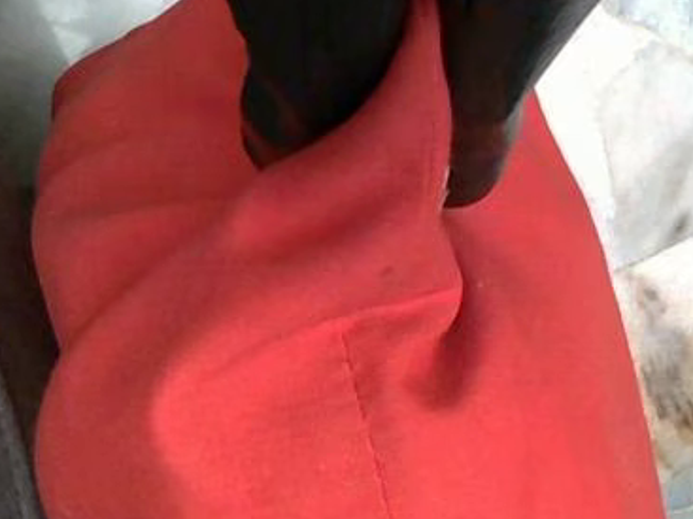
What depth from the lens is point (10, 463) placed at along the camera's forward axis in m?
0.195

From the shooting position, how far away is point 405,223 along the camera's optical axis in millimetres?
68

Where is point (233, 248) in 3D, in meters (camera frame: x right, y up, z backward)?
(-0.011, 0.001, -0.075)

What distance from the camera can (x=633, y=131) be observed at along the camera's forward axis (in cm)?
66.4

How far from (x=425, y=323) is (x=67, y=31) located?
0.497 m

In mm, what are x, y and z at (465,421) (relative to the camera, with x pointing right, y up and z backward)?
(15, -20, -94)

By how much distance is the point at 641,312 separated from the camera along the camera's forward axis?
28.63 inches

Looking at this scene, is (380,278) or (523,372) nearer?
(380,278)

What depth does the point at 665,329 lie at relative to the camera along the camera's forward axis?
0.744 m

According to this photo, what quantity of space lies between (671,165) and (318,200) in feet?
2.286

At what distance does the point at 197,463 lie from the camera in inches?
3.22

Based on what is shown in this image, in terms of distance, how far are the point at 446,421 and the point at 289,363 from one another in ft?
0.084

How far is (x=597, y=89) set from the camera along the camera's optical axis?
0.641m

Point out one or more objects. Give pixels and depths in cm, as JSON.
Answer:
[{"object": "red fabric", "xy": [335, 436], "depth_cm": 8.2}]

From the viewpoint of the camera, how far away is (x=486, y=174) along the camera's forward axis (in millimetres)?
86

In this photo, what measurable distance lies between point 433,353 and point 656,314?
2.339 ft

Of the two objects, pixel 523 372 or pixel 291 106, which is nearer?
pixel 291 106

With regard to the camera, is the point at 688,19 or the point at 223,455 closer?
the point at 223,455
